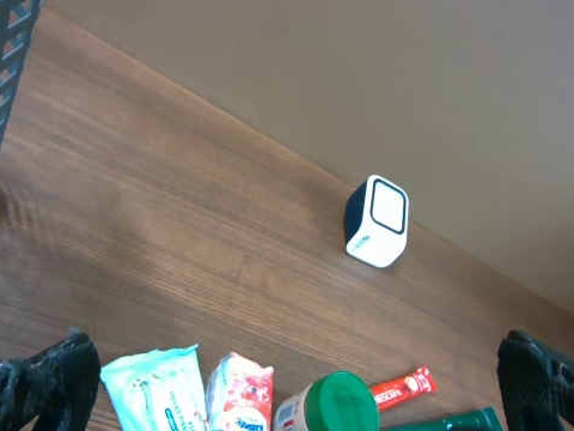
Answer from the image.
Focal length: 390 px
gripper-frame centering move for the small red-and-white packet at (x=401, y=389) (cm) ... right 12.6 and down 33.1
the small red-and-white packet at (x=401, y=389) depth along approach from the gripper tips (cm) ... 26.5
